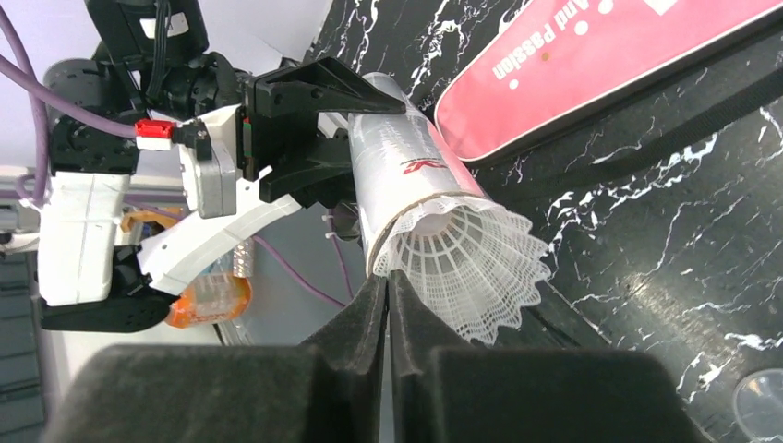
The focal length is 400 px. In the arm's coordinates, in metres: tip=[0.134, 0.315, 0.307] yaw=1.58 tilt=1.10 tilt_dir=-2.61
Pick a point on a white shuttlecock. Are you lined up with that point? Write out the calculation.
White shuttlecock: pixel (461, 245)
Spot straight below the gripper: (474, 269)
Error right in the picture ≈ -0.009 m
Error up in the picture ≈ 0.012 m
Picture right, in the arm's axes = (cos(yaw), sin(yaw)) = (cos(1.58), sin(1.58)) = (-0.009, 1.000)
Picture up, in the arm's axes = (-sin(yaw), cos(yaw)) = (-1.000, -0.009)
Move = error right × picture right + error up × picture up = -0.009 × (-0.009, 1.000) + 0.012 × (-1.000, -0.009) = (-0.012, -0.009) m
Target = tip + move = (0.134, 0.315) + (-0.012, -0.009) = (0.122, 0.306) m
Length of the move = √((-0.012)² + (-0.009)²) = 0.015 m
Lined up (within 0.02 m)? 0.015 < 0.02, so yes
